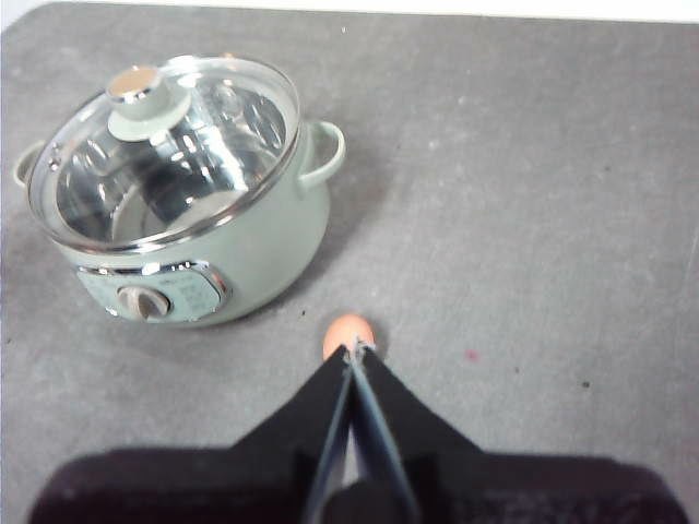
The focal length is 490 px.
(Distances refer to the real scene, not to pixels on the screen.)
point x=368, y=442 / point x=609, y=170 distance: 50.0 centimeters
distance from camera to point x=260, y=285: 42.5 centimeters
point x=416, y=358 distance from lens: 42.3 centimeters
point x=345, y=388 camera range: 10.8 centimeters
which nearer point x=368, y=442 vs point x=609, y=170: Point x=368, y=442
